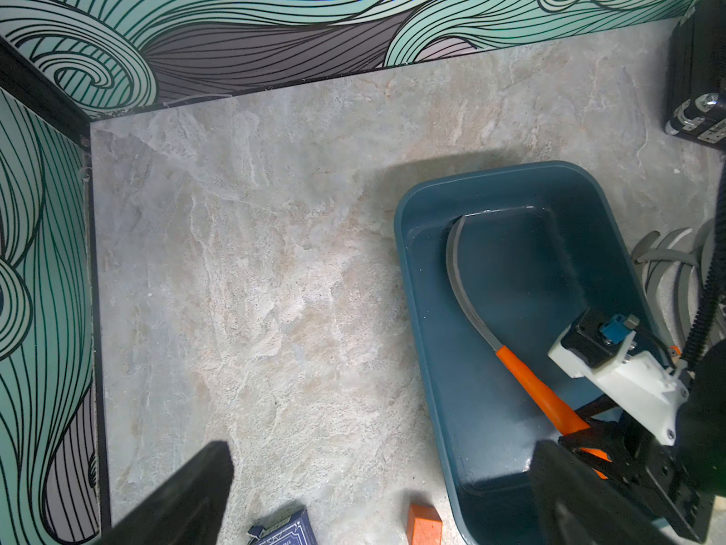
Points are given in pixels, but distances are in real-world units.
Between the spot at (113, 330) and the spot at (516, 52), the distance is 65 centimetres.
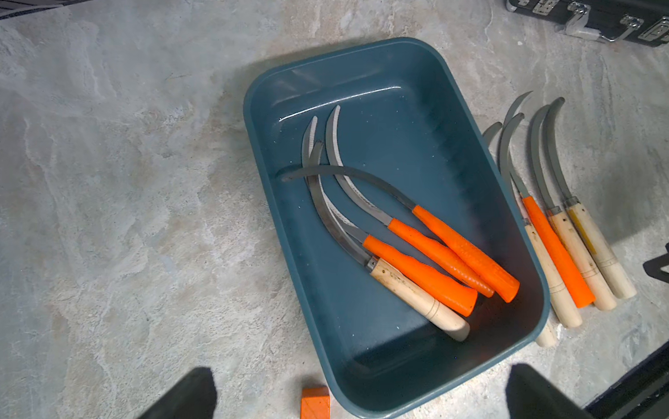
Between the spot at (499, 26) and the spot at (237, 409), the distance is 60 centimetres.
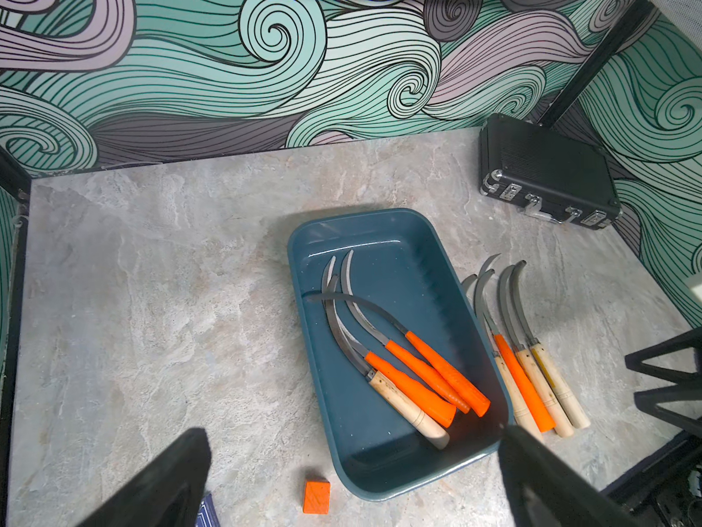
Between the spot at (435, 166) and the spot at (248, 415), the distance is 56 centimetres.
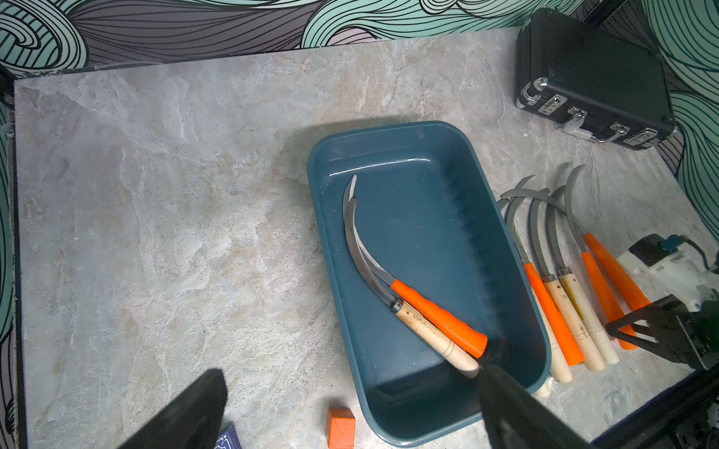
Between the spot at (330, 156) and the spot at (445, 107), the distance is 26 centimetres.
